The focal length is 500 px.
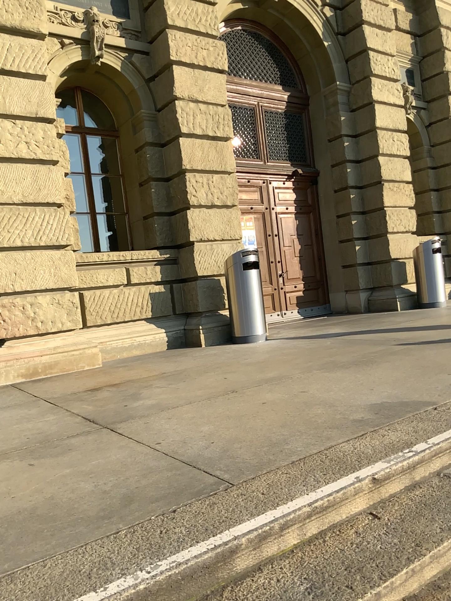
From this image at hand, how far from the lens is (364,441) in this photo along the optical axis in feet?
7.45

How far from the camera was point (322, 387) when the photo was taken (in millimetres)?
3482

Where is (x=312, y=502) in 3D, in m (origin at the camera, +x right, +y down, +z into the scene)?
(0.32, 0.76, 1.81)

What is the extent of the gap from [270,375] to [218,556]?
2.62 metres

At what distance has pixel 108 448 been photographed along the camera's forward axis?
2.57 meters

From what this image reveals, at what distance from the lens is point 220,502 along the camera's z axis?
1.81 m

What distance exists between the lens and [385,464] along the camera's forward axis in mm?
2023

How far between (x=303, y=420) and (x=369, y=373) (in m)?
1.30

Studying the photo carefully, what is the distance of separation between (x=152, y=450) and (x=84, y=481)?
1.34 ft

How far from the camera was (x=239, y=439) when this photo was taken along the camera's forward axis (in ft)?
8.25

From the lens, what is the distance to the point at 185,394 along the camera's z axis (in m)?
3.67

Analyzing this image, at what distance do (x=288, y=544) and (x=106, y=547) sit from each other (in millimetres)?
613

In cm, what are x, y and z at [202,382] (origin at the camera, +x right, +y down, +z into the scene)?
(-18, 73, 408)

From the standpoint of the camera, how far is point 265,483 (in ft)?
6.31

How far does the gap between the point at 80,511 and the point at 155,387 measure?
2.21m

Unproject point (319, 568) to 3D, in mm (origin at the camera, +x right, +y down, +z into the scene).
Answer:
(303, 876, 1592)

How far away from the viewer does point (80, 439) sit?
278 cm
